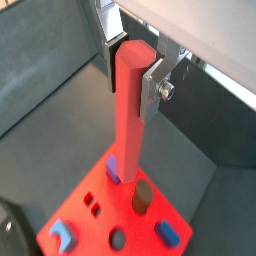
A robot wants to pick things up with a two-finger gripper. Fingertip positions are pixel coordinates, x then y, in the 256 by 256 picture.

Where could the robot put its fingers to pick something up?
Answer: [[129, 185], [156, 207]]

